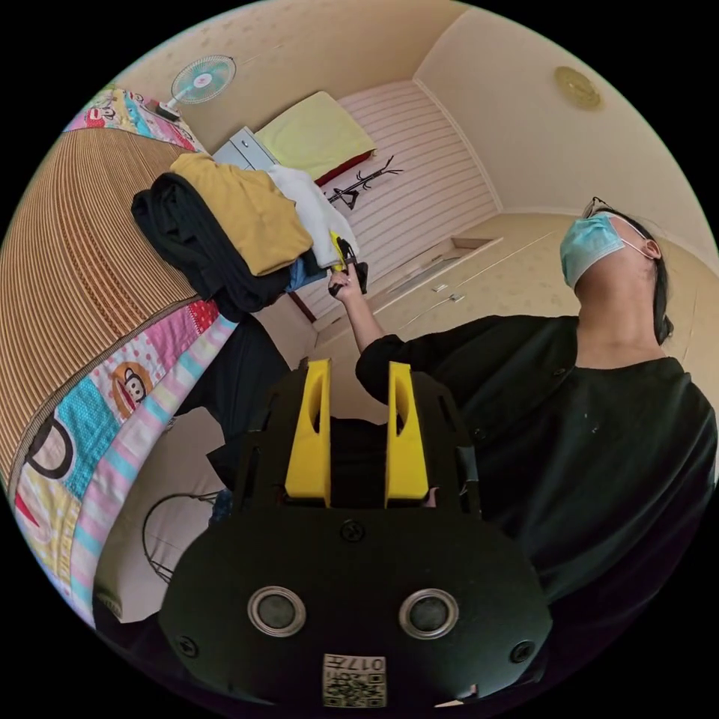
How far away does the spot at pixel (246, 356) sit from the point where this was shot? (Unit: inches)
23.7 in.

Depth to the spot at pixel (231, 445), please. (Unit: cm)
43.1 cm.

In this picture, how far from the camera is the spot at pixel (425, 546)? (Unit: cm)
4.2 cm.

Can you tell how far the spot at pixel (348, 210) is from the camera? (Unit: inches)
98.3 in.

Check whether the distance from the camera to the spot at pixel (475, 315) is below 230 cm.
Yes.

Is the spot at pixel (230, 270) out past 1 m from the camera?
No.

